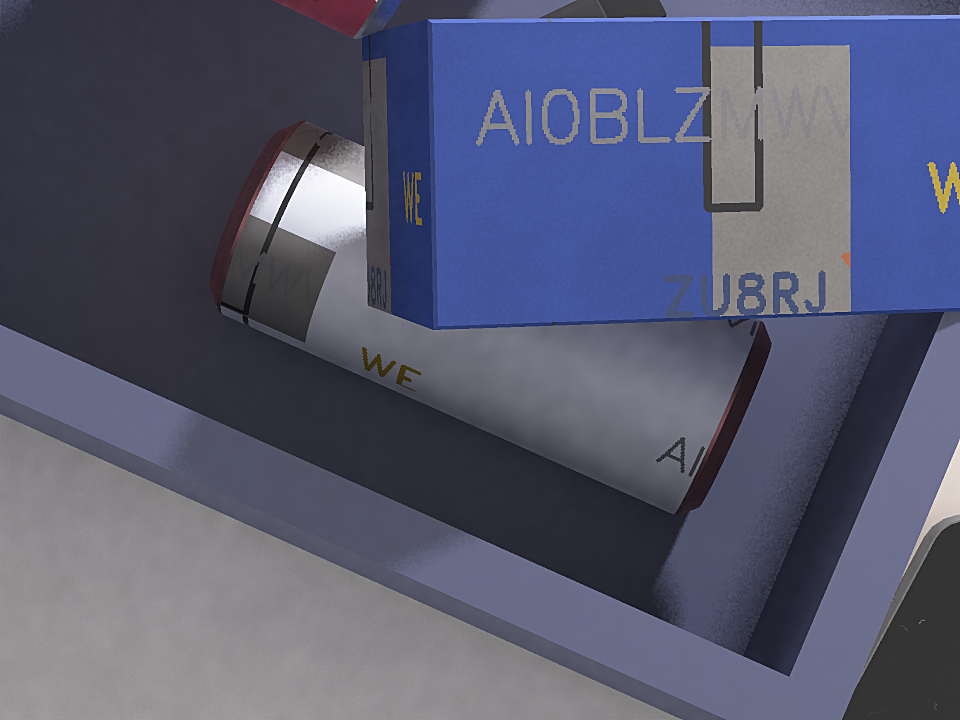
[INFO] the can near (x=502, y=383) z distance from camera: 0.602 meters.
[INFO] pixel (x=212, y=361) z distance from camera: 0.650 meters.
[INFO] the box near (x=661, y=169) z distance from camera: 0.515 meters.
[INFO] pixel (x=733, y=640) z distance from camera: 0.640 meters.
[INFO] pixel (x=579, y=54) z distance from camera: 0.509 meters.
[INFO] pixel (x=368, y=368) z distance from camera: 0.614 meters.
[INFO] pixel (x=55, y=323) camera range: 0.651 meters.
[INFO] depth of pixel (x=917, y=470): 0.529 meters.
